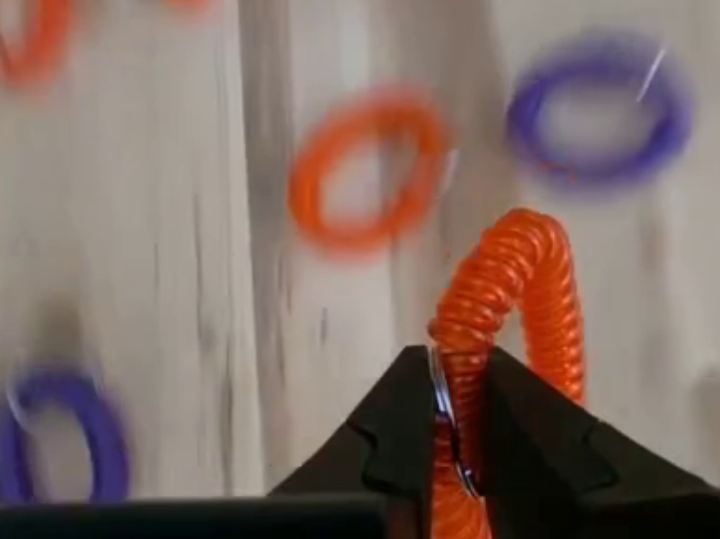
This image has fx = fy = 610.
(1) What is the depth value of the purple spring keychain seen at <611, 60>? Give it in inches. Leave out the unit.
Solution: 8.4
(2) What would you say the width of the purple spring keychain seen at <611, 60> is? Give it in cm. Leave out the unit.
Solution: 6.3
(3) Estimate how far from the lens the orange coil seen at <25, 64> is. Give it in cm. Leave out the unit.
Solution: 22.2
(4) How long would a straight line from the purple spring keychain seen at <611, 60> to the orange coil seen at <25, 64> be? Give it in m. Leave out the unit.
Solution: 0.214
